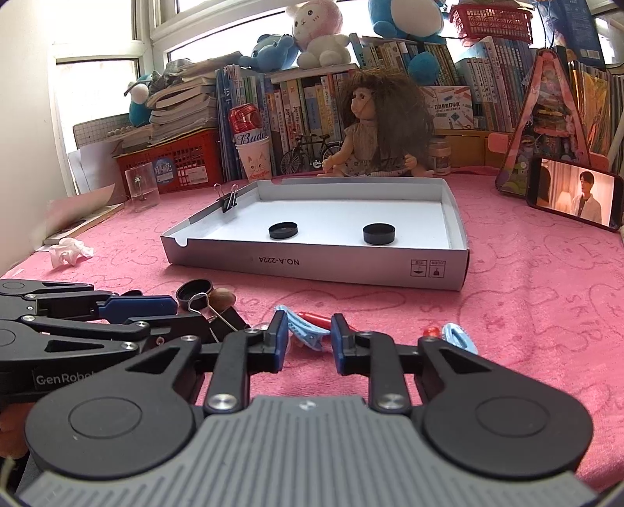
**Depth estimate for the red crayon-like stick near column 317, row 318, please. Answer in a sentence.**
The camera depth at the red crayon-like stick near column 317, row 318 is 17.5 cm.

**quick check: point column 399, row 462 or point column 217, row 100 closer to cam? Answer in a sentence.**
For point column 399, row 462 versus point column 217, row 100, closer to the camera is point column 399, row 462.

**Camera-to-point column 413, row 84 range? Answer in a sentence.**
Seen from the camera, point column 413, row 84 lies at a depth of 44.7 cm.

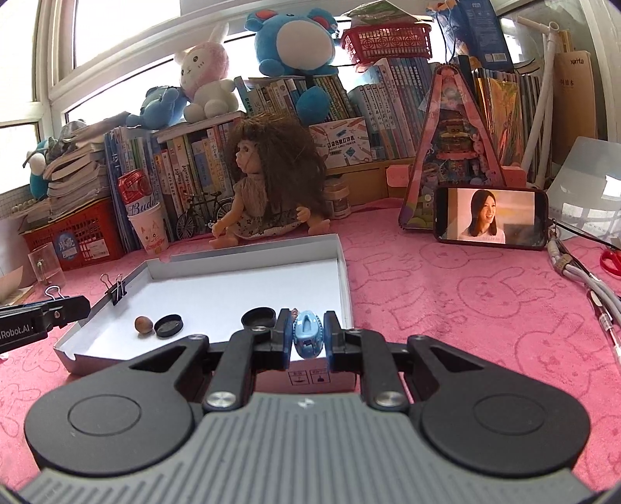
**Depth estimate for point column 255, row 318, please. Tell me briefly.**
The camera depth at point column 255, row 318 is 27.3 cm.

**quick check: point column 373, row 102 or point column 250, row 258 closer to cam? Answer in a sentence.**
For point column 373, row 102 versus point column 250, row 258, closer to the camera is point column 250, row 258.

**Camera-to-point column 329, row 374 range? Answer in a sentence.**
Seen from the camera, point column 329, row 374 lies at a depth of 17.7 cm.

